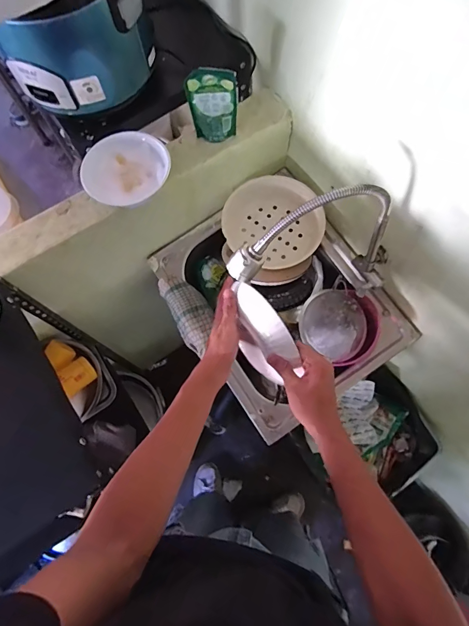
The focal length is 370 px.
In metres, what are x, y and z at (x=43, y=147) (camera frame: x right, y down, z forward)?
(-1.055, -0.912, 2.037)

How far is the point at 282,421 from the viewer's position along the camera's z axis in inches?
30.40

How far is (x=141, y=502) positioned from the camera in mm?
419

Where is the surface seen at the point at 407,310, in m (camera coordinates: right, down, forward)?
(0.381, -0.006, 0.813)

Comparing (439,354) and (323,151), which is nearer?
(323,151)

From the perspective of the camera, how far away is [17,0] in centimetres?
39.4

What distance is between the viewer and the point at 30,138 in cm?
203.2

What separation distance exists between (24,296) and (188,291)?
12.98 inches

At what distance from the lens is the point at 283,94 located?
2.401ft

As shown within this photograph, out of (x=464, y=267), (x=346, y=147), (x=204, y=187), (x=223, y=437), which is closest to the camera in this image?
(x=464, y=267)

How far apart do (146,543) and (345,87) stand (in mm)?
718

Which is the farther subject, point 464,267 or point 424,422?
point 424,422

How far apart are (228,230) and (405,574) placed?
675 millimetres

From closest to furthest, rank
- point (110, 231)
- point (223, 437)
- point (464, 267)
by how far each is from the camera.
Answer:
point (464, 267), point (110, 231), point (223, 437)

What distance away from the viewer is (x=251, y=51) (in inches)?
29.23

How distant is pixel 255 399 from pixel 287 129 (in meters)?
0.572

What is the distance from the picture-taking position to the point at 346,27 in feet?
1.848

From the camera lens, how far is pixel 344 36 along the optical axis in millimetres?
572

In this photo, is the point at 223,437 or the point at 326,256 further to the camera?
the point at 223,437

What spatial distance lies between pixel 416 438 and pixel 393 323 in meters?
0.413

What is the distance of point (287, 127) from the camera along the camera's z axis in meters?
0.759

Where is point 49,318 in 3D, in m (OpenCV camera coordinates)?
(-0.418, 0.013, 0.834)

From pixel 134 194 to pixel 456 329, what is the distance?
676mm
